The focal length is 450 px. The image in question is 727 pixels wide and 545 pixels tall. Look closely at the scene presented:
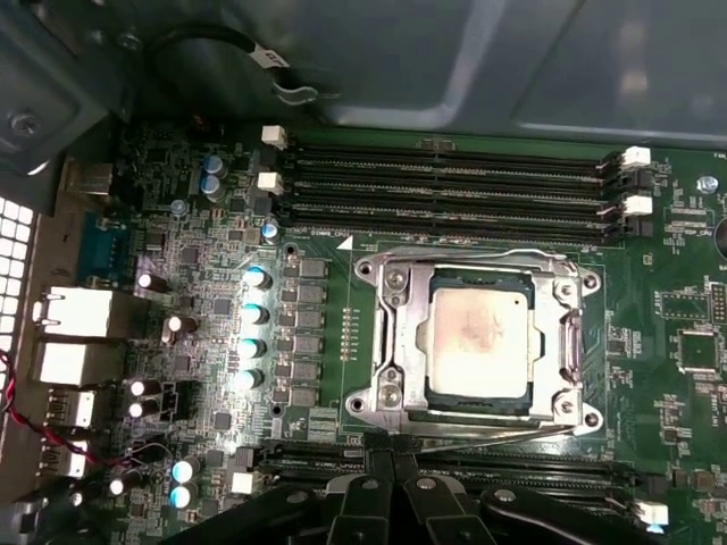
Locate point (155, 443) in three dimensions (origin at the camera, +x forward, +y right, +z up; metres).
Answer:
(0.170, -0.080, -0.063)

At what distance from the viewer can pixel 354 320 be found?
0.186 m

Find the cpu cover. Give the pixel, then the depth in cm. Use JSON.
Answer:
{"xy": [392, 329], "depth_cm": 18.1}

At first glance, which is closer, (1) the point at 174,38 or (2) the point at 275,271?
(1) the point at 174,38

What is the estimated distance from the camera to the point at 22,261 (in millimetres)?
151

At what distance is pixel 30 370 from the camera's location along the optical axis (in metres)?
0.155

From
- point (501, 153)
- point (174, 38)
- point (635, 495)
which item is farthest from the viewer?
point (501, 153)

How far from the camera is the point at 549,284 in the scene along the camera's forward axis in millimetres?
181

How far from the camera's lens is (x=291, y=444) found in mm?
175

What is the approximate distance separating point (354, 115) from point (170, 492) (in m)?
0.173

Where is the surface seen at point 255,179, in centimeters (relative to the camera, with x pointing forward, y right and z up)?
(19.5, -4.7, 4.3)

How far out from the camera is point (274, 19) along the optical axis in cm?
14.3

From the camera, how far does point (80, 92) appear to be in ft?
0.449

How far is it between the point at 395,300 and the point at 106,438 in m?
0.128

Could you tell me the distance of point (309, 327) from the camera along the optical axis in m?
0.181

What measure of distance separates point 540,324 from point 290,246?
0.107m

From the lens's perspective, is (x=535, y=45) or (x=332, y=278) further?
(x=332, y=278)

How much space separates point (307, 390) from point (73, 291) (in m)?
0.092
